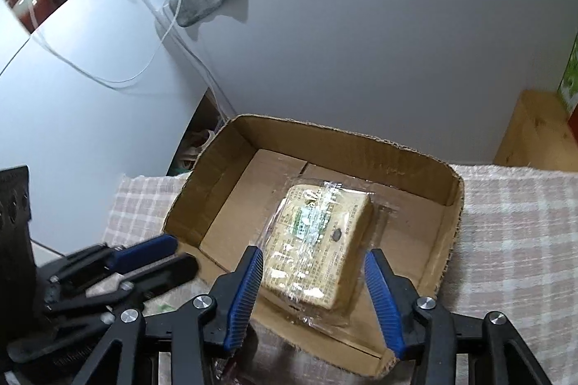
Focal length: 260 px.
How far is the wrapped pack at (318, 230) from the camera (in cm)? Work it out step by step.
True size ≈ 11.4 cm
Endpoints: (296, 306), (333, 182)
Size in pixels = √((333 − 296)² + (306 − 182)²) = 129 px
Depth = focal length × true size ÷ size in pixels = 260 × 11.4 ÷ 129 = 23.0 cm
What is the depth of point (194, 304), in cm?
7.4
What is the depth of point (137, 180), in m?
0.409
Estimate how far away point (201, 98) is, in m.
0.717
